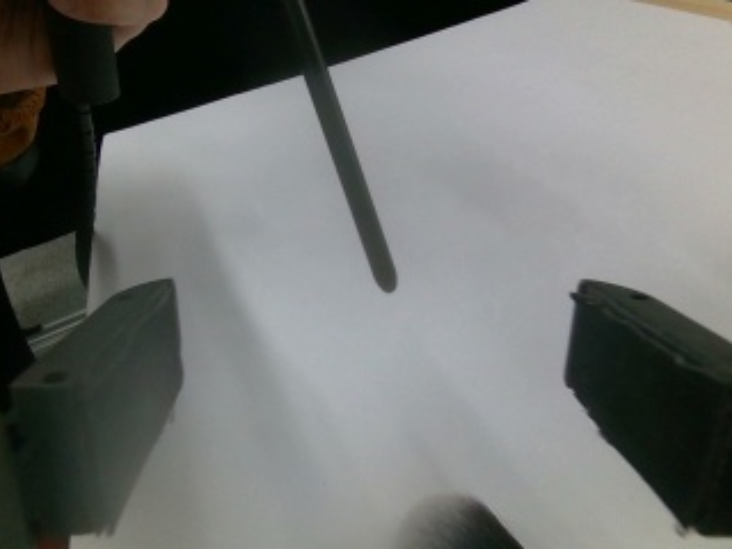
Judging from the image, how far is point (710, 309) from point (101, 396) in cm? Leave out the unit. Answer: 22.3
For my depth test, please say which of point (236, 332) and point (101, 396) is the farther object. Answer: point (236, 332)
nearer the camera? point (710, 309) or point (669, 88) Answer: point (710, 309)
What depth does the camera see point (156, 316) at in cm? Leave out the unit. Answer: 8.2
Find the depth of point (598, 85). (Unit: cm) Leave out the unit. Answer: 36.2
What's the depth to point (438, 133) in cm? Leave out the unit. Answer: 34.8
